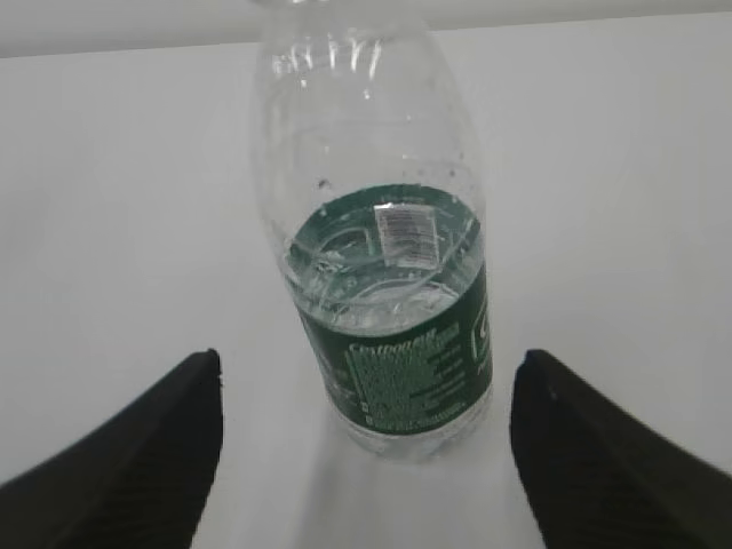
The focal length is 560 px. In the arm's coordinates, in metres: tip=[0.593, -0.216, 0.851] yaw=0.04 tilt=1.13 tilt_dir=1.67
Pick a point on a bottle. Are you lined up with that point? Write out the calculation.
Bottle: at (389, 308)
Where the gripper would land if it went straight down: (395, 504)
Offset right in the picture ≈ 0.006 m
Offset up in the picture ≈ 0.025 m
Picture right, in the arm's axes = (cos(yaw), sin(yaw)) = (cos(0.04), sin(0.04)) = (0.999, 0.040)
Picture up, in the arm's axes = (-sin(yaw), cos(yaw)) = (-0.040, 0.999)
Move = offset right × picture right + offset up × picture up = 0.006 × (0.999, 0.040) + 0.025 × (-0.040, 0.999) = (0.005, 0.025) m
New position = tip + move = (0.593, -0.216) + (0.005, 0.025) = (0.598, -0.191) m
Length of the move = √(0.005² + 0.025²) = 0.025 m
Lined up (within 0.02 m)? 0.025 ≥ 0.02, so no
